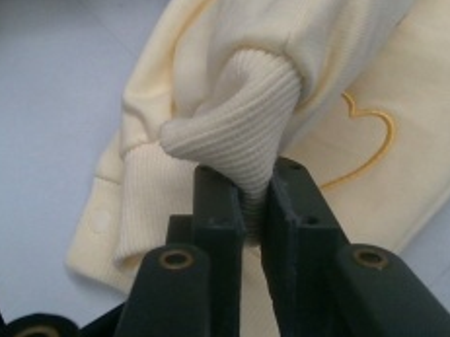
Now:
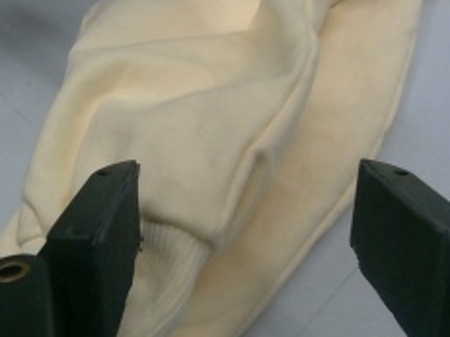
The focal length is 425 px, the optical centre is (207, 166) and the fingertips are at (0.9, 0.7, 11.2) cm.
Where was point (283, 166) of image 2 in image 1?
[417, 104]
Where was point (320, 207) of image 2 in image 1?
out of view
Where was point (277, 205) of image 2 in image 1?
[415, 146]
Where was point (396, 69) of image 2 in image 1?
out of view
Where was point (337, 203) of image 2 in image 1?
out of view
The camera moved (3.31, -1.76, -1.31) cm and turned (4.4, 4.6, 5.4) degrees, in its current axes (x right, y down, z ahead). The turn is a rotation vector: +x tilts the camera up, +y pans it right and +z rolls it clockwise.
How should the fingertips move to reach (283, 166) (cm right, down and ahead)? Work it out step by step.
Same point in image 1: (417, 104)
Lens distortion: small
With the camera's turn undone = (417, 104) rotated by (-4.4, -4.6, -5.4) degrees = (369, 122)
Disparity in x = 369 - 283 = 86 px
Pixels from centre = 369 - 207 = 162 px
Depth = (focal length * move right - pixels from centre * move ahead) / disparity = (425 * 3.31 - 162 * (-1.31)) / 86 = (1406.75 - (-212.22)) / 86 = 1618.97 / 86 = 18.8 cm
Right of the camera = (x - centre x) * depth / focal length = (283 - 207) * 18.8 / 425 = 3.4 cm
Down from the camera = (y - centre y) * depth / focal length = (166 - 166) * 18.8 / 425 = 0.0 cm
Offset = (right, down, depth) - fingertips = (3.4, 0.0, 18.8) - (0.9, 0.7, 11.2) = (2.5, -0.7, 7.6) cm
Between the fingers? no
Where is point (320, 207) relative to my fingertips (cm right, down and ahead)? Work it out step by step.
Same point in image 1: out of view, so can't triangulate
Depth by eye: about 17.4 cm
Right of the camera = (x - centre x) * depth / focal length = (320 - 207) * 17.4 / 425 = 4.6 cm
Down from the camera = (y - centre y) * depth / focal length = (207 - 166) * 17.4 / 425 = 1.7 cm
Offset = (right, down, depth) - fingertips = (4.6, 1.7, 17.4) - (0.9, 0.7, 11.2) = (3.7, 1.0, 6.2) cm
Between the fingers? no
